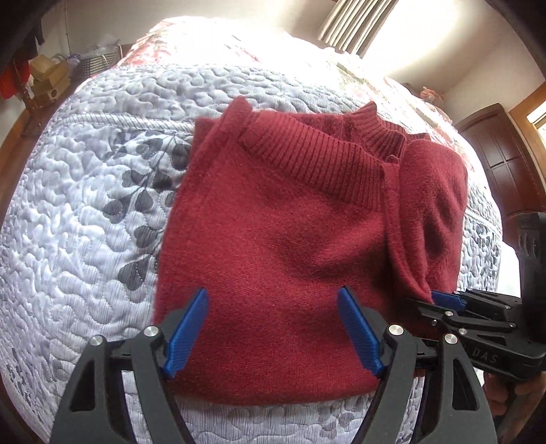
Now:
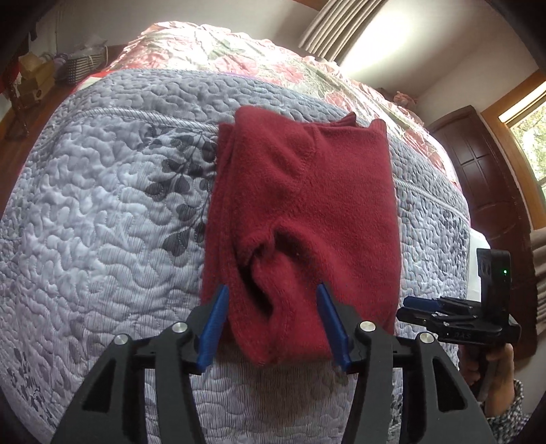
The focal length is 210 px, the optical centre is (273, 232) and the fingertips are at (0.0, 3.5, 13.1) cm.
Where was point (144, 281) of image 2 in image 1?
[98, 316]
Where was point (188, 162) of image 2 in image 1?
[153, 171]
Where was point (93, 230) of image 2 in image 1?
[56, 254]
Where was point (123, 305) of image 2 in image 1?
[80, 338]
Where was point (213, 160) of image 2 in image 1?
[186, 166]
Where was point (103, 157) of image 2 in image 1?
[72, 171]
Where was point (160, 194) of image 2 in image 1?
[119, 214]
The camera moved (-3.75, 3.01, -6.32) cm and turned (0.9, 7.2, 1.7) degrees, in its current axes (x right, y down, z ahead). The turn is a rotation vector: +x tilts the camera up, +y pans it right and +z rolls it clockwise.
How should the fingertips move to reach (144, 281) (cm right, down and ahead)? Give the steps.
Match in image 1: (98, 316)
Lens distortion: too large to triangulate
Estimated depth ≈ 16.0 cm
Right of the camera ≈ -11.7 cm
Down from the camera ≈ 4.5 cm
Offset = (right, down, depth) - fingertips = (-11.7, 4.5, 16.0) - (0.0, 3.5, 13.1) = (-11.7, 1.0, 2.9) cm
Is that point where the fingertips would close? no
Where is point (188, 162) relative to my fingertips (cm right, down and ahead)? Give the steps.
Match in image 1: (153, 171)
Lens distortion: too large to triangulate
Estimated depth ≈ 21.9 cm
Right of the camera ≈ -9.9 cm
Down from the camera ≈ -8.2 cm
Offset = (right, down, depth) - fingertips = (-9.9, -8.2, 21.9) - (0.0, 3.5, 13.1) = (-9.9, -11.7, 8.8) cm
Is that point where the fingertips would close? no
